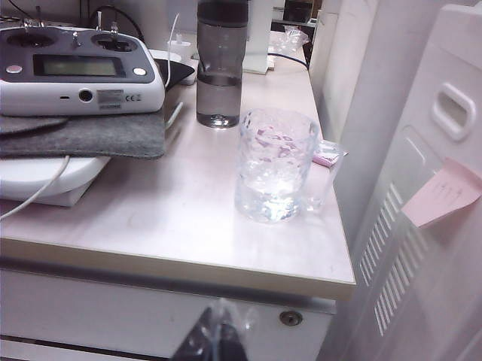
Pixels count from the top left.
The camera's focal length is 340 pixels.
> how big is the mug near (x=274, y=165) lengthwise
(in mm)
around 118 mm
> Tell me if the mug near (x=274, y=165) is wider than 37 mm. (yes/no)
yes
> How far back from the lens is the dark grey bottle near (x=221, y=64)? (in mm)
around 490 mm
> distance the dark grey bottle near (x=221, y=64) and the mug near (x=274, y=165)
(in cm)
around 24.0 cm
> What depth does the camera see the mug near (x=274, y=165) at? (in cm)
around 31.6 cm
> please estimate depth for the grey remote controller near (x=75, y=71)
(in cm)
around 35.5 cm
